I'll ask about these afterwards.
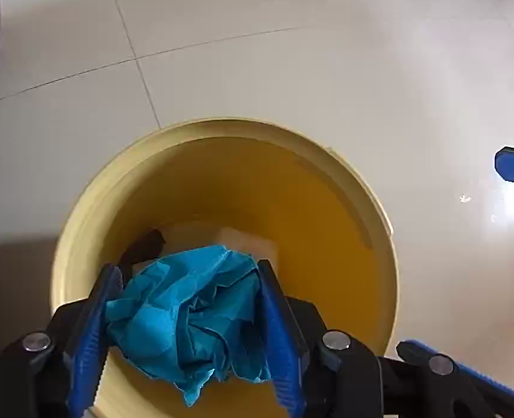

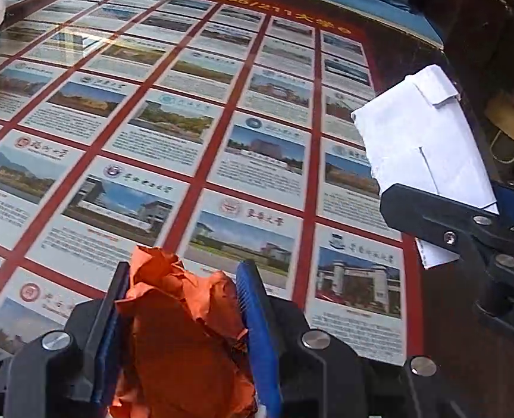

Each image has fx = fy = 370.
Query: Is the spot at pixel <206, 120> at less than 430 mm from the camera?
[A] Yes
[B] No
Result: [A] Yes
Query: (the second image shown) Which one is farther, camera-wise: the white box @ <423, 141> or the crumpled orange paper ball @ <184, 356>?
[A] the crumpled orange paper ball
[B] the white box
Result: [B] the white box
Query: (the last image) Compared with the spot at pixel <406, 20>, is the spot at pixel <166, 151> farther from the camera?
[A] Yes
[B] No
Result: [B] No
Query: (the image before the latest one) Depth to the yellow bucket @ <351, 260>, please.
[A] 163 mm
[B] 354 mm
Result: [B] 354 mm
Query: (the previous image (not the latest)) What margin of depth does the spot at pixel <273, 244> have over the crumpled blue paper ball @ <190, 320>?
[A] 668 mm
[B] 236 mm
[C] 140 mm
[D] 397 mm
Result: [D] 397 mm
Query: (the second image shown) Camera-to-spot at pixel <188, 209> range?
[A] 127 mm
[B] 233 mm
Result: [B] 233 mm
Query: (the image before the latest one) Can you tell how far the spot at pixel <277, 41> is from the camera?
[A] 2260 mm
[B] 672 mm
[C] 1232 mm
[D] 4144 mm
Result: [B] 672 mm
